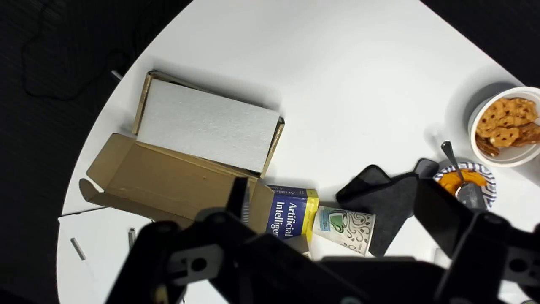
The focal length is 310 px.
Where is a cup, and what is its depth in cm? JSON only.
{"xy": [345, 228], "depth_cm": 61.2}
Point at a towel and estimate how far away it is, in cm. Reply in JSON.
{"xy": [390, 202], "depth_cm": 65.3}
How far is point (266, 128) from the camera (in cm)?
55.7
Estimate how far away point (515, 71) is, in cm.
130.2
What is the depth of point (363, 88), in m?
0.599
